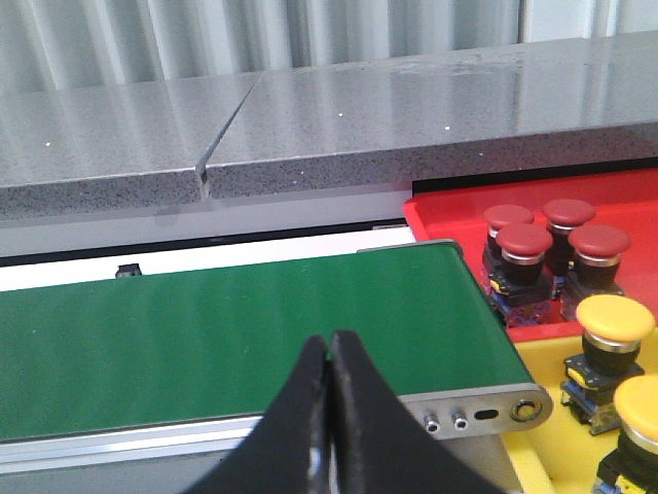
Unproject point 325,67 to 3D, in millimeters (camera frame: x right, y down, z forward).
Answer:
(-1, -327, 991)

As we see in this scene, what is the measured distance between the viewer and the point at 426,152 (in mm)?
516

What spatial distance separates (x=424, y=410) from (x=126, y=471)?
0.155 metres

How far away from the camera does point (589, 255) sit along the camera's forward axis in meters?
0.346

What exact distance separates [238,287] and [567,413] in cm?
22.7

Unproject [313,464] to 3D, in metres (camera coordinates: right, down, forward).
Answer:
(-0.002, 0.030, 0.067)

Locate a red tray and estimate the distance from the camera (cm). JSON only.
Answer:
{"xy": [453, 212], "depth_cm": 55.0}

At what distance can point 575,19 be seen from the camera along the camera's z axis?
3.224 ft

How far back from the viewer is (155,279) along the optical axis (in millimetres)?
376

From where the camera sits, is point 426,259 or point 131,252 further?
point 131,252

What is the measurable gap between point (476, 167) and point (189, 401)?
1.242 ft

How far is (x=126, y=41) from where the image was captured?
1.000 metres

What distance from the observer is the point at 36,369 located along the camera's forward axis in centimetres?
29.9

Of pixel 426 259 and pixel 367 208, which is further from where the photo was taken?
pixel 367 208

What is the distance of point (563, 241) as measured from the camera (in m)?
0.393

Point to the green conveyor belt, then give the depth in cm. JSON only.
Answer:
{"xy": [238, 328], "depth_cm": 31.5}

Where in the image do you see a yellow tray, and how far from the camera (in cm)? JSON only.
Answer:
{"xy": [534, 355], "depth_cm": 33.2}

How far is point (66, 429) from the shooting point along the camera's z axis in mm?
256

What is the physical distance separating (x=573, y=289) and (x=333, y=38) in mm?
762

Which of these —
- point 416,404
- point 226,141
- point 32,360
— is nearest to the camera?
point 416,404
